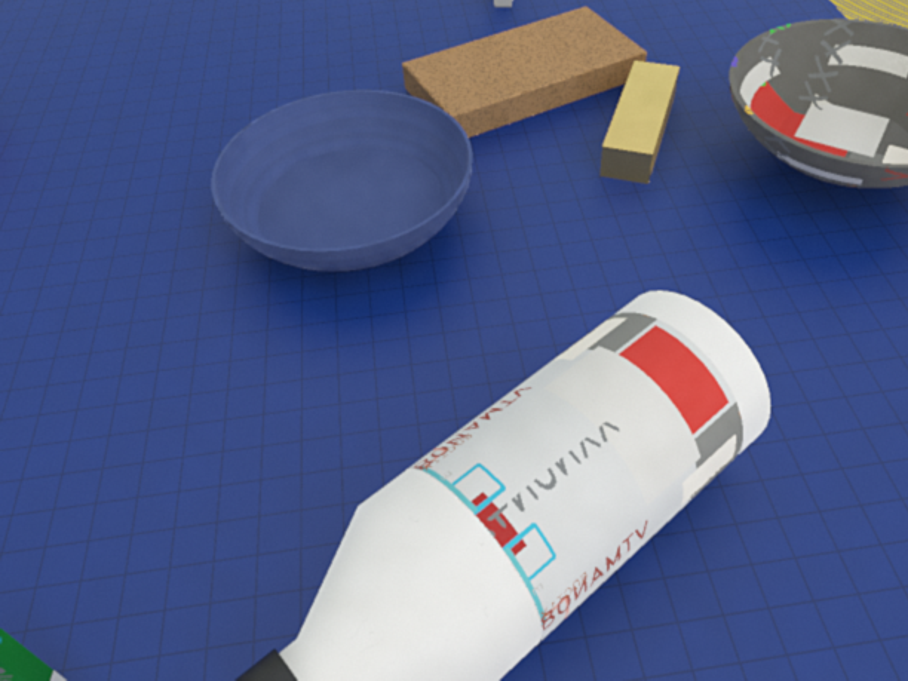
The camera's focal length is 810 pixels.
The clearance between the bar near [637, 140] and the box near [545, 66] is 7 mm.
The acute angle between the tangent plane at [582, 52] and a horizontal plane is 0 degrees.
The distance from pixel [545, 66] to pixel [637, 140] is 88 mm.
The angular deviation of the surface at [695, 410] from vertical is 50 degrees.
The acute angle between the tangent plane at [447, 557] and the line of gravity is 73 degrees.
